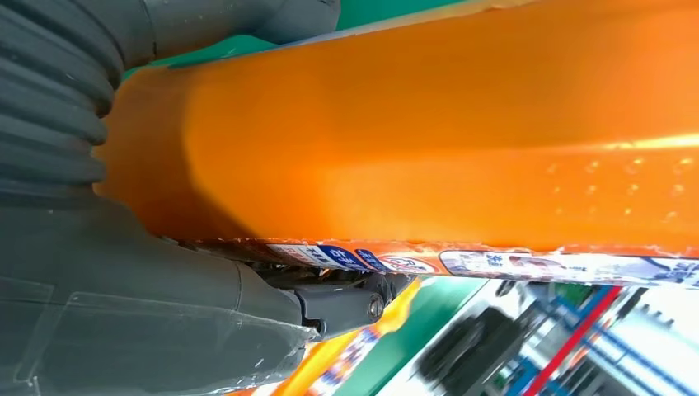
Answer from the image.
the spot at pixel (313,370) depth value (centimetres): 41.6
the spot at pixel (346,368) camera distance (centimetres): 43.4
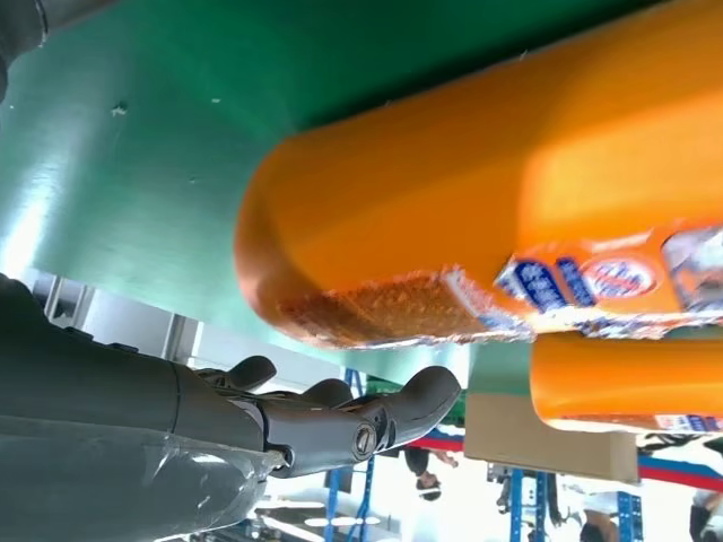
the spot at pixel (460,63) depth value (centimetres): 15.1
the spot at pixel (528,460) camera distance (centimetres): 73.4
